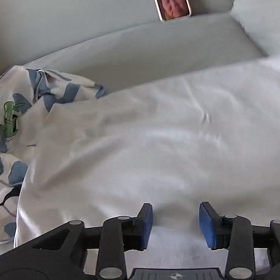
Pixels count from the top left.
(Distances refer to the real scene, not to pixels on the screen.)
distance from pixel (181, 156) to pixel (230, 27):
38.9 cm
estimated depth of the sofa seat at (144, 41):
44.2 cm
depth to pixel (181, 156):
20.6 cm
